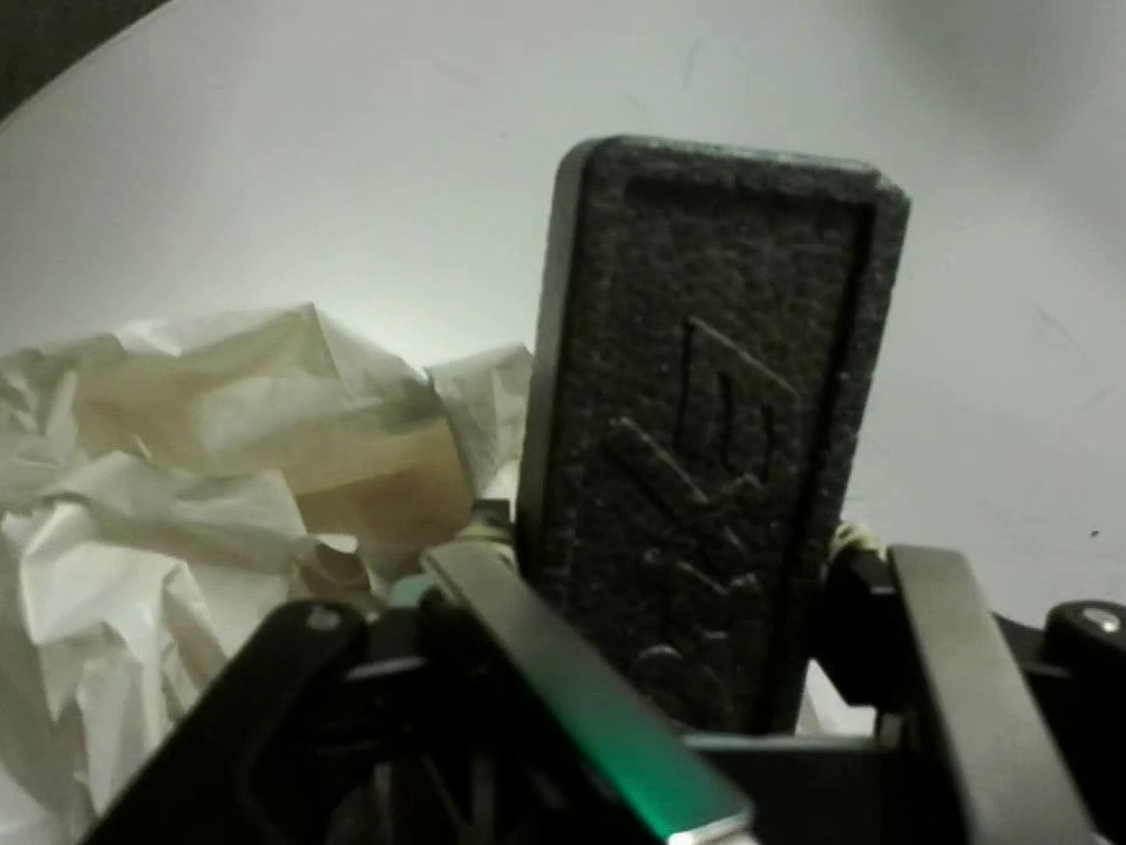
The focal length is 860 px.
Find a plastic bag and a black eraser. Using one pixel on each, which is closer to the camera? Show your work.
Plastic bag: pixel (112, 552), depth ≈ 20.8 cm
Black eraser: pixel (710, 387), depth ≈ 12.5 cm
Depths: 12.5 < 20.8
Answer: black eraser
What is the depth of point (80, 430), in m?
0.23
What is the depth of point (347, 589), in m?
0.23
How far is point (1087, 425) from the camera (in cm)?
25.3
